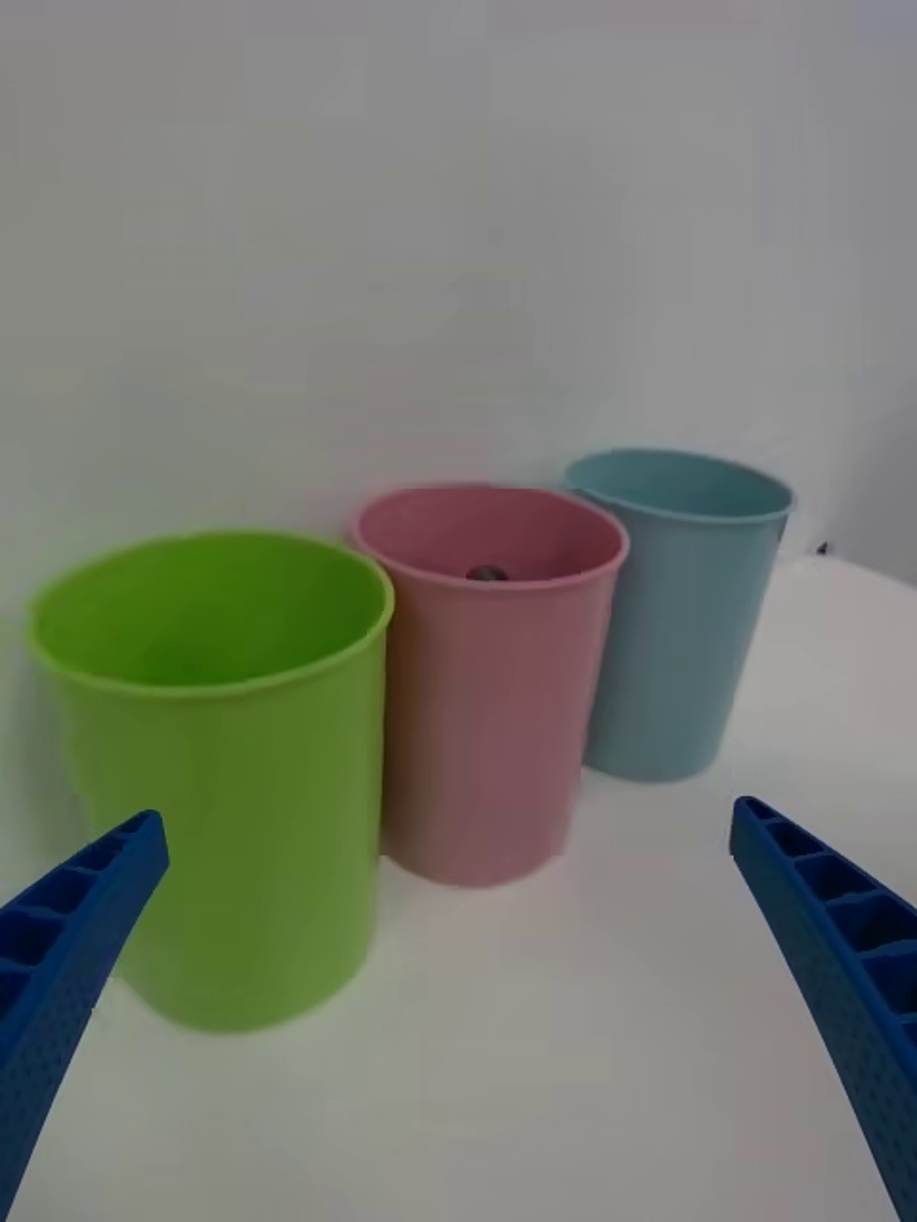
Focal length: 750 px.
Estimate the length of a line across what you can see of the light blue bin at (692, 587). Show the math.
Actual size ≈ 26.3 cm
Opposite edges: (680, 453), (680, 778)
Size in pixels = 778 − 453 = 325 px
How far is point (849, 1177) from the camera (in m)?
0.350
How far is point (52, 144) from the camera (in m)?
0.322
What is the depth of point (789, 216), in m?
0.668
